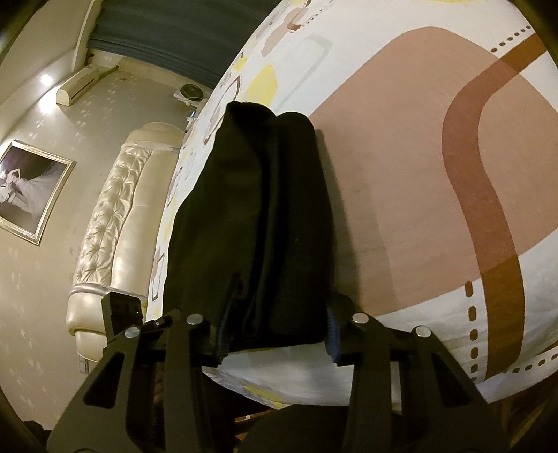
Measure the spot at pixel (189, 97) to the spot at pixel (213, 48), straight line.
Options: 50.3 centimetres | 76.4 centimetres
76.4 centimetres
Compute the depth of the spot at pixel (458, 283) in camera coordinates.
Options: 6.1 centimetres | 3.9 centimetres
6.1 centimetres
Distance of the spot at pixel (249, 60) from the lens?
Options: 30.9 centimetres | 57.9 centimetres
57.9 centimetres
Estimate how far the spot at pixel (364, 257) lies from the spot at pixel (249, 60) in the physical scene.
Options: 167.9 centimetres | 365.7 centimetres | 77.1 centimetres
77.1 centimetres
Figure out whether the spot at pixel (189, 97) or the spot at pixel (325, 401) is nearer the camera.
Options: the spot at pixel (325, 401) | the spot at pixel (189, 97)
the spot at pixel (325, 401)
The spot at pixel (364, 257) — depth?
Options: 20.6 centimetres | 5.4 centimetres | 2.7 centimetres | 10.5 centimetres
10.5 centimetres
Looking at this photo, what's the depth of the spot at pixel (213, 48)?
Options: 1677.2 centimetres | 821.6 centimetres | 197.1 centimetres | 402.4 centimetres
197.1 centimetres
